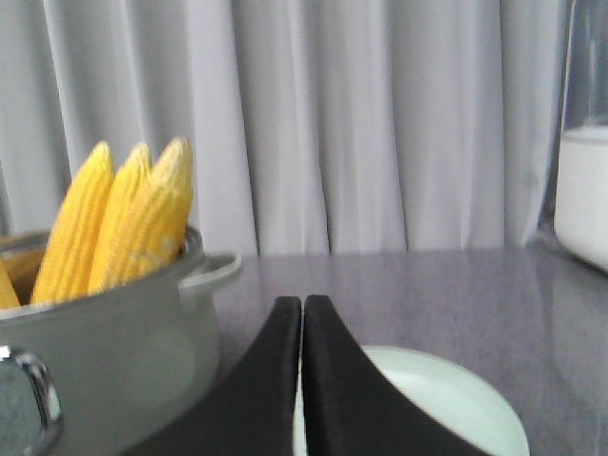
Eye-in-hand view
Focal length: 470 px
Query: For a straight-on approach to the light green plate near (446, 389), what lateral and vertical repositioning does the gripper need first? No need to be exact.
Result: 11 cm to the right and 19 cm down to line up with the light green plate near (446, 389).
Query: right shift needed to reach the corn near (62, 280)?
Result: No
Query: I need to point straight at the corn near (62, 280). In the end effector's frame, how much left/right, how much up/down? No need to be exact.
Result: The in-plane displacement from the gripper axis to the corn near (62, 280) amounts to 21 cm to the left and 14 cm down.
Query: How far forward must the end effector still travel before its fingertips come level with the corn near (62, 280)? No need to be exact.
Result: Around 27 cm to go.
